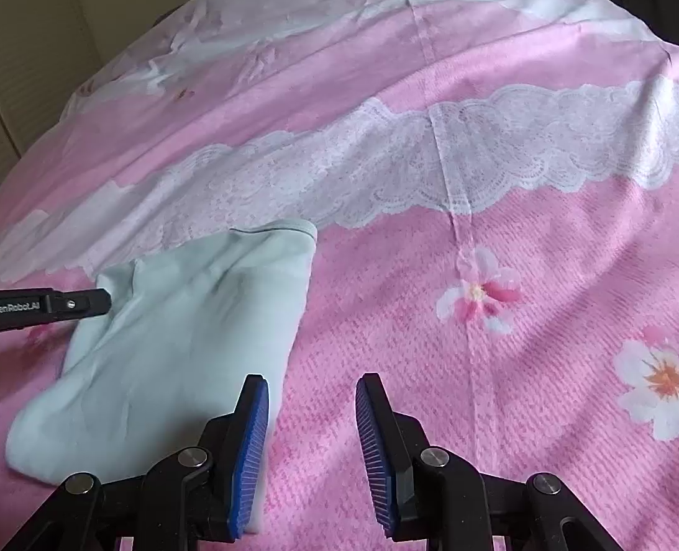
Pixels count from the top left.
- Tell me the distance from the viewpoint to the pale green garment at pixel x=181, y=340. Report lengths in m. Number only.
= 0.188
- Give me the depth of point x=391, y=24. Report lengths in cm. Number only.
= 40.9
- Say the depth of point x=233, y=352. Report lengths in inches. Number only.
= 6.8
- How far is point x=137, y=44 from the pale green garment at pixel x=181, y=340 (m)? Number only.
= 0.865
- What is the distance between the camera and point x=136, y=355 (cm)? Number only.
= 18.7
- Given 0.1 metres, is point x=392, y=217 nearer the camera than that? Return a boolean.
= false
